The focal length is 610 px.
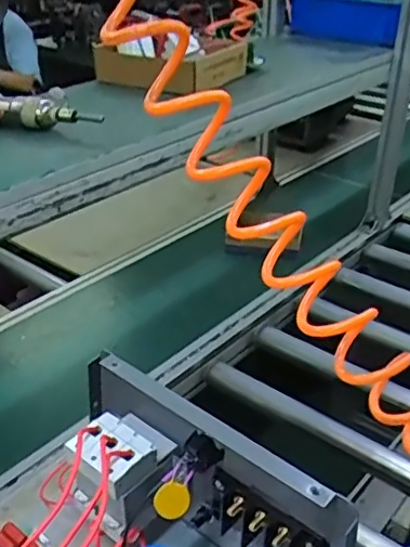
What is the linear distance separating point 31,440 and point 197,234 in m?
0.56

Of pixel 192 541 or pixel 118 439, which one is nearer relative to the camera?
pixel 118 439

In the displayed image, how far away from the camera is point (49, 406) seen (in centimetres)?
109.2

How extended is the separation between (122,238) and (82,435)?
1.02 meters

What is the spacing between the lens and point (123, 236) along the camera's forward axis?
1.42m

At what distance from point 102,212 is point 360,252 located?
60.0cm

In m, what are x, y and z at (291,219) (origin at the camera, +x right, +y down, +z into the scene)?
(0.065, -0.040, 0.468)

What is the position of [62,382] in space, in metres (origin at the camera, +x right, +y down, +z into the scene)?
(-0.266, 0.204, 1.119)

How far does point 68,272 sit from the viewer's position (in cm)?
132.8

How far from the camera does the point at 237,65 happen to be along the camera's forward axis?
3.607 feet

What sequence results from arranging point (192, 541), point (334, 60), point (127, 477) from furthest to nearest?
1. point (334, 60)
2. point (192, 541)
3. point (127, 477)

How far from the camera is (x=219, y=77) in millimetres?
1061

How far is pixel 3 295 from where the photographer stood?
1.57 metres

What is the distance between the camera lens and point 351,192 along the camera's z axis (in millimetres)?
1726

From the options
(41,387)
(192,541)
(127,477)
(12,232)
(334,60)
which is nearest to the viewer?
(127,477)

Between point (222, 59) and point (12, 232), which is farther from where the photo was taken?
point (222, 59)

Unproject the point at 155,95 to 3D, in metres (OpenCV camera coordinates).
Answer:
(-0.037, -0.130, 0.466)

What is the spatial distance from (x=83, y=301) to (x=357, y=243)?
0.65 m

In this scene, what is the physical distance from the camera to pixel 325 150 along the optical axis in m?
1.86

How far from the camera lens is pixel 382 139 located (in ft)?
5.28

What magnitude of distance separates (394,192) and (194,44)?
0.84 m

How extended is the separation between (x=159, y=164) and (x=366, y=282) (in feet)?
2.01

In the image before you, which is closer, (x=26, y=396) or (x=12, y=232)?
(x=12, y=232)
